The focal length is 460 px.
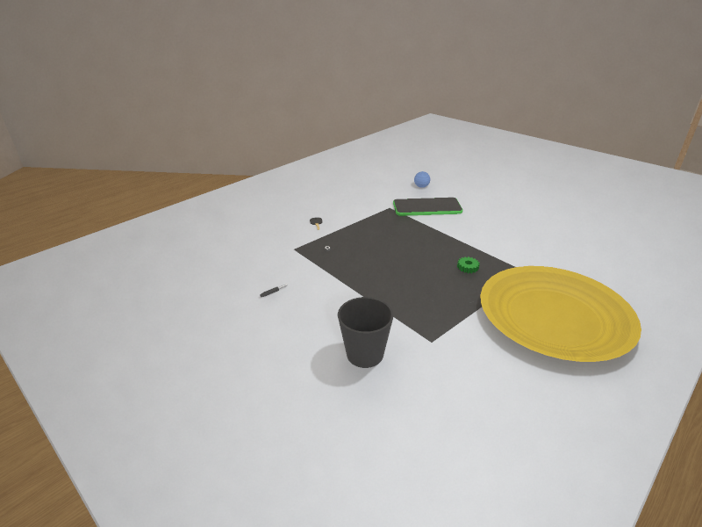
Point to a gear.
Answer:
(468, 264)

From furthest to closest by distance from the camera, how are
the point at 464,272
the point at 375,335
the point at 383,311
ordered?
the point at 464,272 > the point at 383,311 > the point at 375,335

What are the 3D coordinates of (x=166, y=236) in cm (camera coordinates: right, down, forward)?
(-38.5, -5.6, 95.6)

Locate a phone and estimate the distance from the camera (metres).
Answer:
(426, 206), 1.040 metres

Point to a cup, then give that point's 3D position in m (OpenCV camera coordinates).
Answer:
(365, 320), at (0.021, 0.083, 0.669)

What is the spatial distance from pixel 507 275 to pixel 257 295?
0.434m

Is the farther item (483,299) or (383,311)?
(483,299)

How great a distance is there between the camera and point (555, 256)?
88.0 centimetres

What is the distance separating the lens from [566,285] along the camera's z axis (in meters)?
0.784

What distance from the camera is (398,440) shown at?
54.7cm

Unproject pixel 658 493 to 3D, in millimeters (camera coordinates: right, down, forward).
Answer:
(970, 724, 1445)

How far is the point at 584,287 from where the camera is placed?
2.533ft

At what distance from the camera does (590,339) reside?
0.682m

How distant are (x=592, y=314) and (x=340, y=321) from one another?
0.417 metres

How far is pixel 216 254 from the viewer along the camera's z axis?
2.943 ft

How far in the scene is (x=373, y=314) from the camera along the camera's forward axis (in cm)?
66.2

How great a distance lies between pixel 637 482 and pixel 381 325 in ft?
1.137

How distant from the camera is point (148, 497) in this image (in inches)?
19.36

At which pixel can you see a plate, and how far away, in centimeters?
(561, 314), 73.1 centimeters

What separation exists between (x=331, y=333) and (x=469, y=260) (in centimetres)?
31.0

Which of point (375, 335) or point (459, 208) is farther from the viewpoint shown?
point (459, 208)
